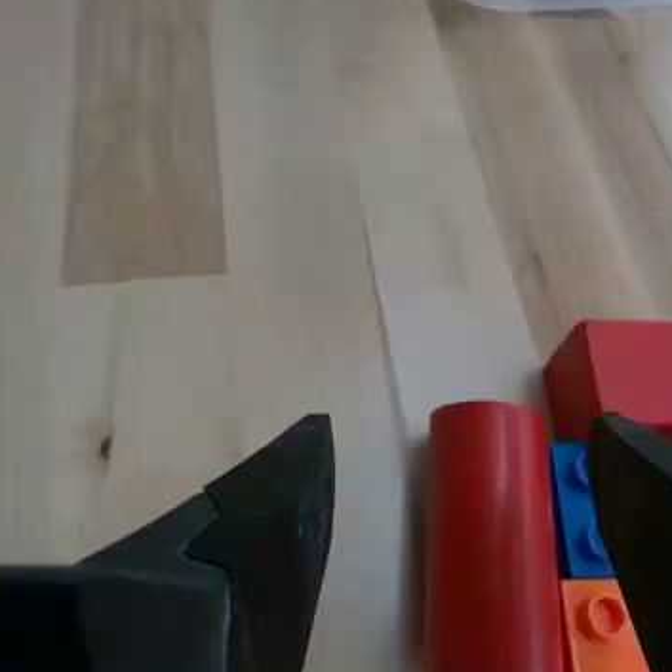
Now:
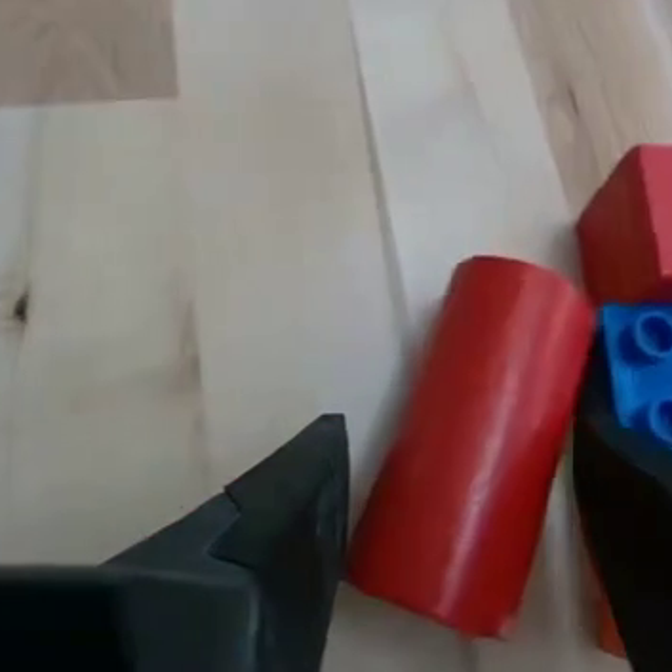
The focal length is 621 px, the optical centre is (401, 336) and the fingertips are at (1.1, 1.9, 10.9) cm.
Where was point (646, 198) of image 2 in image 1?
[590, 362]
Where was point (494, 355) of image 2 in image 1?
[480, 474]
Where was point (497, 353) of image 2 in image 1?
[483, 472]
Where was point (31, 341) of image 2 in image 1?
[113, 472]
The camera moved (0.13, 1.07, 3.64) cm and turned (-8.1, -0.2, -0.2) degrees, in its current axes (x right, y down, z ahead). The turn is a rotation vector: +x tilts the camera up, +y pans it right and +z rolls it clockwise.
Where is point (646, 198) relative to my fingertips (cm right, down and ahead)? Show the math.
Same point in image 1: (590, 362)
Lens distortion: small
Corrected for the turn = (590, 362) rotated by (8.1, 0.2, 0.2) degrees = (593, 275)
Shift in y = 275 − 198 = 77 px
Pixels from centre = 275 − 336 = -61 px
Depth = (focal length × move down − pixels from centre × move ahead) ÷ shift = (621 × 1.07 − (-61) × 3.64) ÷ 77 = (664.47 − (-222.04)) ÷ 77 = 886.51 ÷ 77 = 11.5 cm
Right of the camera = (x − centre x) × depth ÷ focal length = (646 − 401) × 11.5 ÷ 621 = 4.5 cm
Down from the camera = (y − centre y) × depth ÷ focal length = (198 − 336) × 11.5 ÷ 621 = -2.6 cm
From the fingertips = (right, down, depth) − fingertips = (4.5, -2.6, 11.5) − (1.1, 1.9, 10.9) = (3.4, -4.5, 0.6) cm
Between the fingers? no
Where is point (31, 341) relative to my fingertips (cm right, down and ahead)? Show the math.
Same point in image 1: (113, 472)
Lens distortion: small
Corrected for the turn = (113, 472) rotated by (8.1, 0.2, 0.2) degrees = (121, 381)
Shift in x = 121 − 31 = 90 px
Pixels from centre = 121 − 401 = -280 px
Depth = (focal length × move right − pixels from centre × move ahead) ÷ shift = (621 × 0.13 − (-280) × 3.64) ÷ 90 = (80.73 − (-1019.2)) ÷ 90 = 1099.93 ÷ 90 = 12.2 cm
Right of the camera = (x − centre x) × depth ÷ focal length = (31 − 401) × 12.2 ÷ 621 = -7.3 cm
Down from the camera = (y − centre y) × depth ÷ focal length = (341 − 336) × 12.2 ÷ 621 = 0.1 cm
From the fingertips = (right, down, depth) − fingertips = (-7.3, 0.1, 12.2) − (1.1, 1.9, 10.9) = (-8.4, -1.8, 1.3) cm
Between the fingers? no
